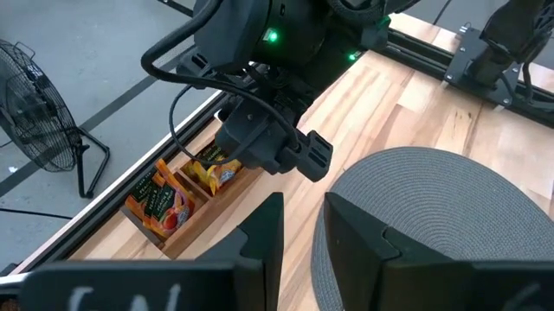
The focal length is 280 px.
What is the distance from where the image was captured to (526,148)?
48.7cm

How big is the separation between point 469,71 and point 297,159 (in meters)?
0.486

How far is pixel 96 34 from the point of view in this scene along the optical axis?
1.847m

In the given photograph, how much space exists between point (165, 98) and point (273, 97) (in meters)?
1.511

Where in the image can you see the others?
(216, 168)

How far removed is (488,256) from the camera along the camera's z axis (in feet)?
1.251

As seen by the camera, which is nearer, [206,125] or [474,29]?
[206,125]

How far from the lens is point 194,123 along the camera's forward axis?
0.452 metres

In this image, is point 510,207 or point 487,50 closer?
point 510,207

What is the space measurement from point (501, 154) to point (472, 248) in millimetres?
197

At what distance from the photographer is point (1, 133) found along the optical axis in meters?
1.375

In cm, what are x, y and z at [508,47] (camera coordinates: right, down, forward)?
(37.7, -18.1, 45.6)

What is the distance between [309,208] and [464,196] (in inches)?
9.57

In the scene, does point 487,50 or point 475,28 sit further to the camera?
point 475,28

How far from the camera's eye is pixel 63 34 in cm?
182.8

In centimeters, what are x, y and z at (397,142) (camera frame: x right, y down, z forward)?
(20.2, -2.6, 47.7)

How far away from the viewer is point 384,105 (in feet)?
1.712

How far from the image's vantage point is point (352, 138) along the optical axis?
0.477 meters
